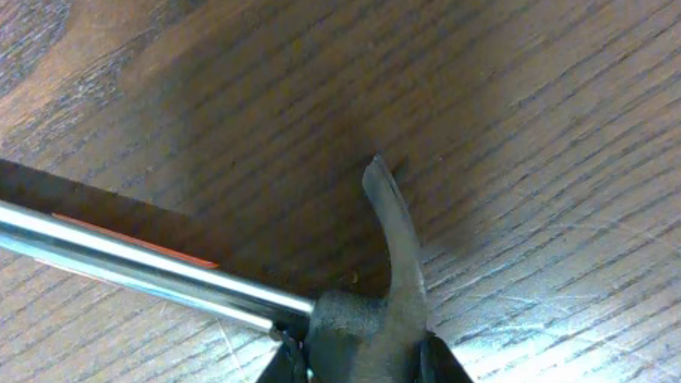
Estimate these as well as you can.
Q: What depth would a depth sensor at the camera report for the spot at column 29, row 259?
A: roughly 11 cm
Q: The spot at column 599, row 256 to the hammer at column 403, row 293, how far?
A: roughly 4 cm
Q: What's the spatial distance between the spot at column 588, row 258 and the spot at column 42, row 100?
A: roughly 12 cm
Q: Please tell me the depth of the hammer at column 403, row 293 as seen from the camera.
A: roughly 9 cm
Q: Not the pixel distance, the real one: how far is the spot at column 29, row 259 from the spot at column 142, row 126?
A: roughly 4 cm
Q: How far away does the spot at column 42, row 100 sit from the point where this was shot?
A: roughly 10 cm
